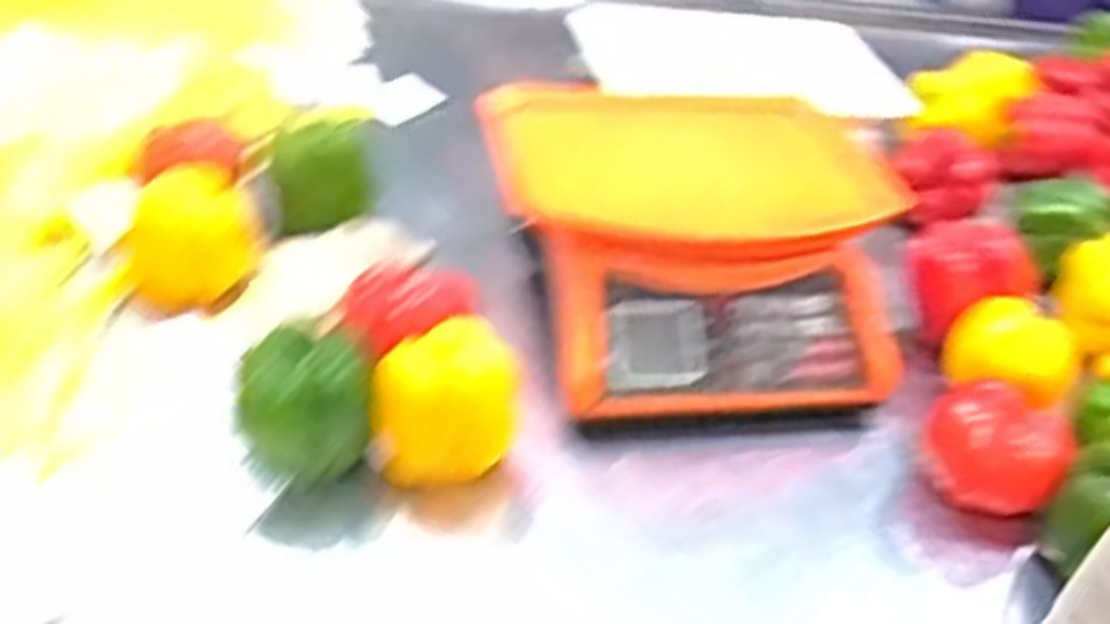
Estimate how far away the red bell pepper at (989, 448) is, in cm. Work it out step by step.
Endpoints: (920, 448), (1077, 448)
True size ≈ 10.6 cm
Size in the image = 1077 − 920 = 157 px
Focal length ≈ 1160 px
Depth = focal length × true size ÷ size in the image = 1160 × 10.6 ÷ 157 = 78.3 cm
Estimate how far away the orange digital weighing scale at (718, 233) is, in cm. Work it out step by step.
Endpoints: (500, 192), (913, 195)
True size ≈ 31.2 cm
Size in the image = √((913 − 500)² + (195 − 192)²) = 413 px
Depth = focal length × true size ÷ size in the image = 1160 × 31.2 ÷ 413 = 87.6 cm
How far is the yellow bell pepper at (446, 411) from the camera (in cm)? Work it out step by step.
Endpoints: (451, 317), (451, 484)
True size ≈ 10.6 cm
Size in the image = 484 − 317 = 167 px
Depth = focal length × true size ÷ size in the image = 1160 × 10.6 ÷ 167 = 73.6 cm
